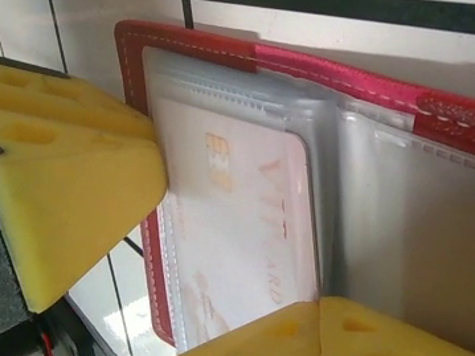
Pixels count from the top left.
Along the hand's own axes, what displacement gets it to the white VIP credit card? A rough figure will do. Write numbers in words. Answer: Left by two centimetres, then up by zero centimetres, then forward by two centimetres.
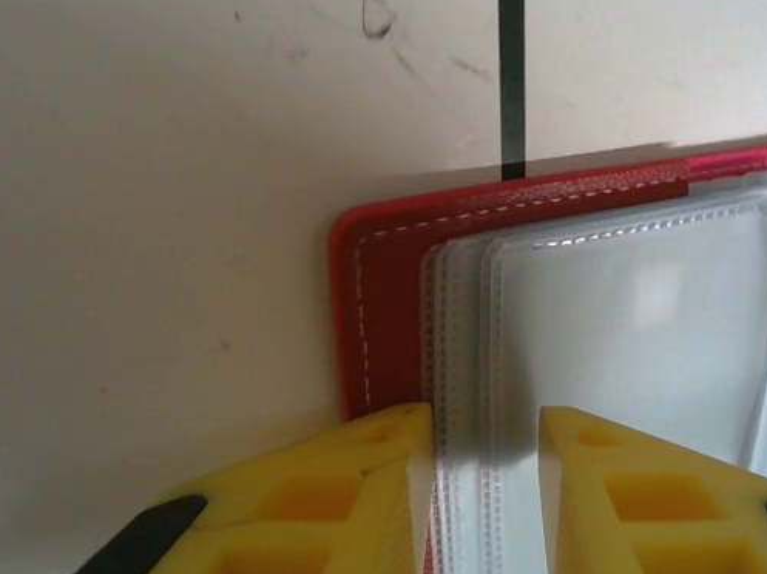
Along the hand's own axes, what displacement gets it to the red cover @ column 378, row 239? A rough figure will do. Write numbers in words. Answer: Left by one centimetre, then up by three centimetres, then forward by zero centimetres.
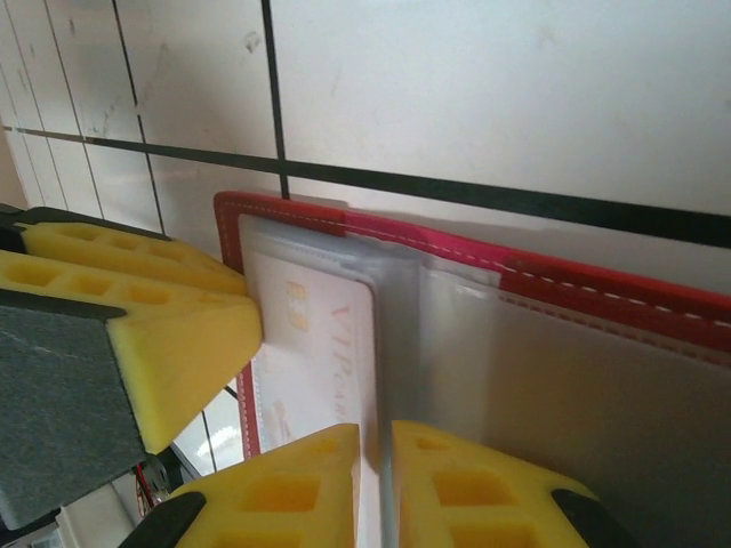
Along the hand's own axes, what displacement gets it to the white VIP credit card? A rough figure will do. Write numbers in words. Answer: Left by one centimetre, then up by zero centimetres, then forward by two centimetres.
